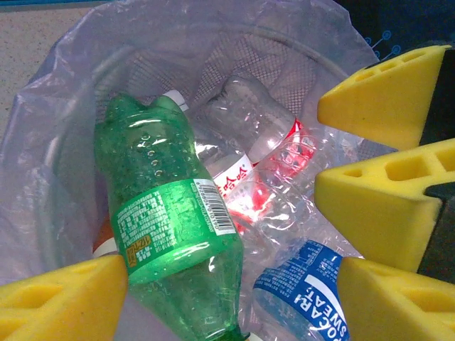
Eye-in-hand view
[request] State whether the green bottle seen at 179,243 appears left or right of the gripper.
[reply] Left.
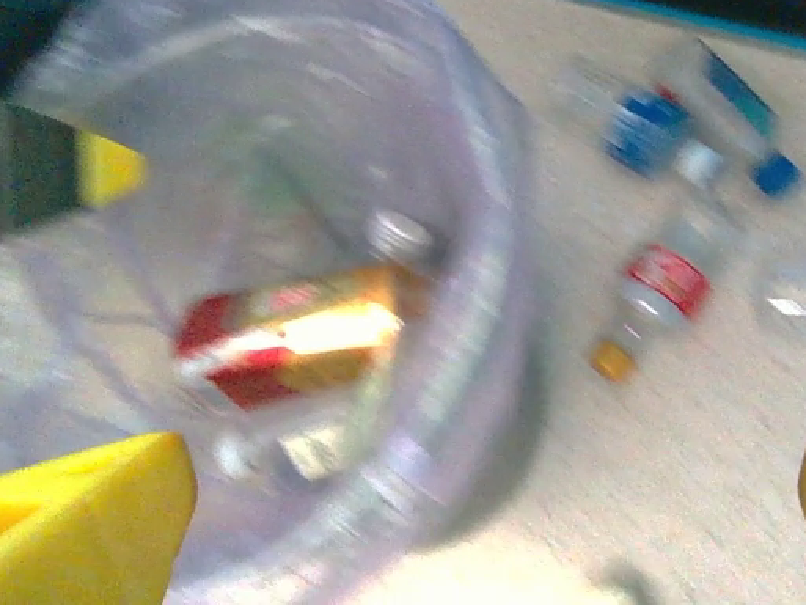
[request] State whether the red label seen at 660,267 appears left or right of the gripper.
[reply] Right.
